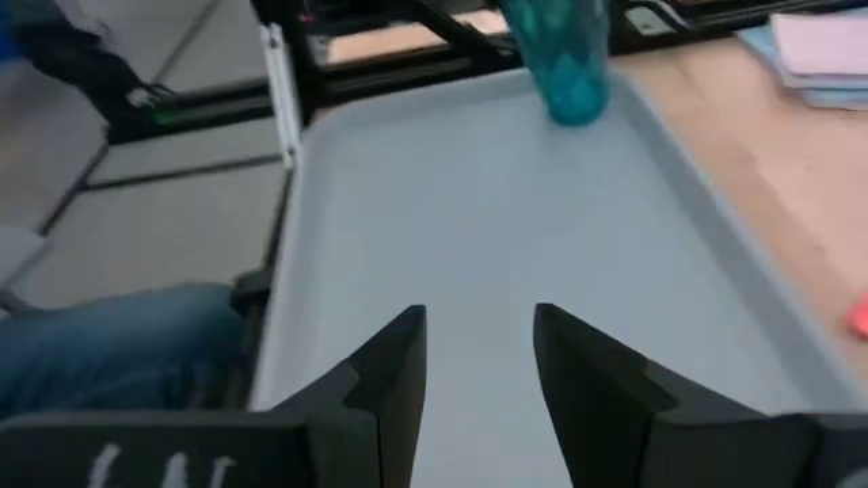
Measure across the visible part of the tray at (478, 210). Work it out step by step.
Real size ~ 35.3 cm
Edges: (264, 335), (747, 235)
Size in the image = sqrt((747 - 264)**2 + (335 - 235)**2) = 493 px
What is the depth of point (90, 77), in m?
0.504
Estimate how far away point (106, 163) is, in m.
2.138
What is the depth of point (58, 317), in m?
0.593
